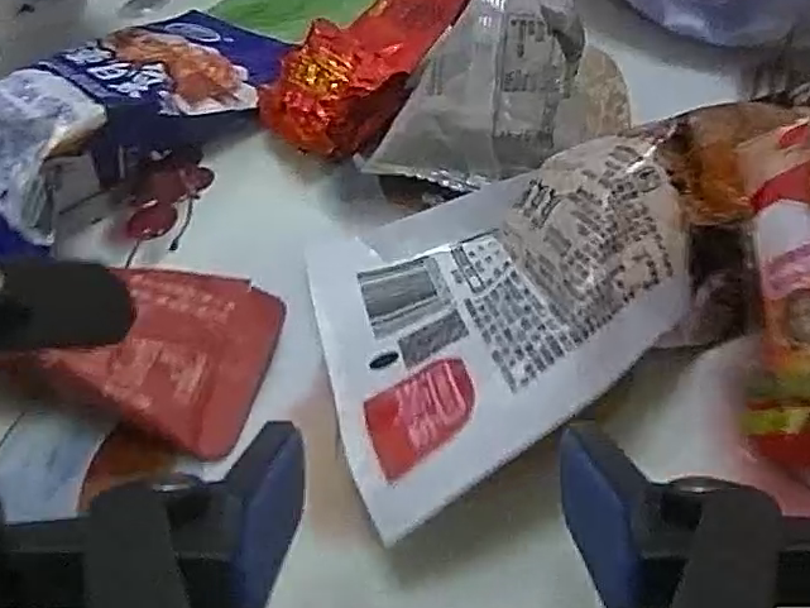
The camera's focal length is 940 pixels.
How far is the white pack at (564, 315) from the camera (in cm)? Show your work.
Actual span: about 9.0 cm
Edges: (335, 399), (691, 270)
Apparent span = sqrt((691 - 335)^2 + (399 - 270)^2) = 379 px
Distance = focal length * actual span / apparent span = 940 * 9.0 / 379 = 22.3 cm
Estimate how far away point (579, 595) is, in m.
0.18
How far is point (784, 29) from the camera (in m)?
0.29
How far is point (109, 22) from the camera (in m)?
0.42
